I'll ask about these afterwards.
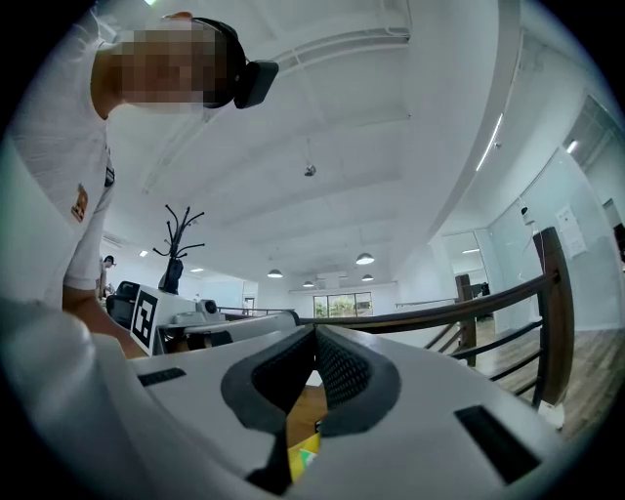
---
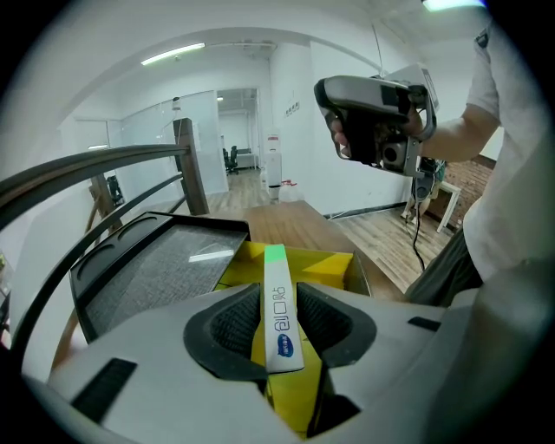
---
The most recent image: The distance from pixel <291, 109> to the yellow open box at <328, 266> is 2.39 metres.
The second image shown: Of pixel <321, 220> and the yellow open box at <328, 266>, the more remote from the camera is pixel <321, 220>.
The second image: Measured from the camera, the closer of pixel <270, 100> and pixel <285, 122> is pixel <285, 122>.
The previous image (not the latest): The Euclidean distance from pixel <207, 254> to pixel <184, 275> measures 2.55 metres.
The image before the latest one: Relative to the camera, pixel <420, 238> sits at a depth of 2.99 metres.
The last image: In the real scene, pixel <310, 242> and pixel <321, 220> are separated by 0.10 metres, point to point.
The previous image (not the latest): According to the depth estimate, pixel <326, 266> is 7.75 metres from the camera.
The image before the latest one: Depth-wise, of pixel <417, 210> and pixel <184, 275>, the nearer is pixel <417, 210>.
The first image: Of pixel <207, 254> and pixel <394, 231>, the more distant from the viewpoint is pixel <207, 254>.
